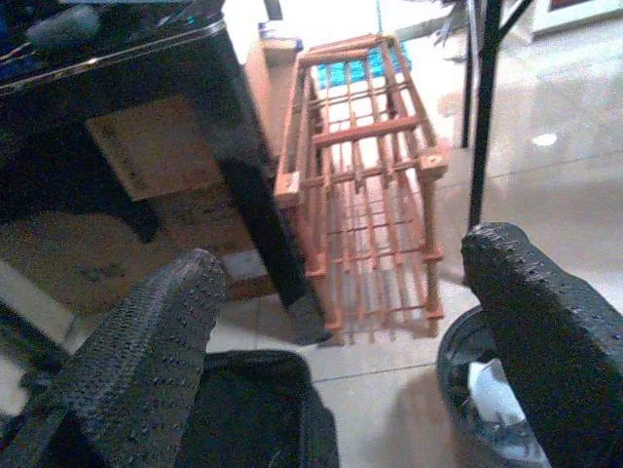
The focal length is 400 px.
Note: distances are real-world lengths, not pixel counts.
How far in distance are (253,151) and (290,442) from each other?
416mm

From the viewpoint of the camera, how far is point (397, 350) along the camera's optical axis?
0.81 metres

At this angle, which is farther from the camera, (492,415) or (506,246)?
(492,415)

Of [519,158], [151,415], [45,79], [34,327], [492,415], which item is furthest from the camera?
[519,158]

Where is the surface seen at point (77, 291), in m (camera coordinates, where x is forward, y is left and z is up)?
(0.962, 0.573, -0.138)

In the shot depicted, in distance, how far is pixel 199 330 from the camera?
0.292ft

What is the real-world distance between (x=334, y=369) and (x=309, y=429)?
0.29 meters

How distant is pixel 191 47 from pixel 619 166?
3.599 ft

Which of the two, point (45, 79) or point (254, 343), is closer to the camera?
point (45, 79)

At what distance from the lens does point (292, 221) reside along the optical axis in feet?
1.95

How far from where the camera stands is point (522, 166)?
109.8cm

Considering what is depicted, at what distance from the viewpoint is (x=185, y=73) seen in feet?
1.52

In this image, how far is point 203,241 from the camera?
83.6 cm

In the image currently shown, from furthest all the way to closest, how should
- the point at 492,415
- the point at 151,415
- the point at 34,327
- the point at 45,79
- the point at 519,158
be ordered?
the point at 519,158 > the point at 34,327 > the point at 492,415 > the point at 45,79 > the point at 151,415

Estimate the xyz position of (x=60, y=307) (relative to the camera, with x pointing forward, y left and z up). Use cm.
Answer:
(100.5, 64.1, -18.7)

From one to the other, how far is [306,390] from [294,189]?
0.961 feet

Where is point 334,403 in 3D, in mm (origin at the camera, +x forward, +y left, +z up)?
(767, -44, -328)

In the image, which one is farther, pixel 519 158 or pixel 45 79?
pixel 519 158

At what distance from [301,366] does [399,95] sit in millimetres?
492

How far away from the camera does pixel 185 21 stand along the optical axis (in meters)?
0.46

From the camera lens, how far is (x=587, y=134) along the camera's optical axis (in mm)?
1126

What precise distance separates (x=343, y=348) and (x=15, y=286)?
2.475ft

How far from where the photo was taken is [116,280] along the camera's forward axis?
93.3 cm
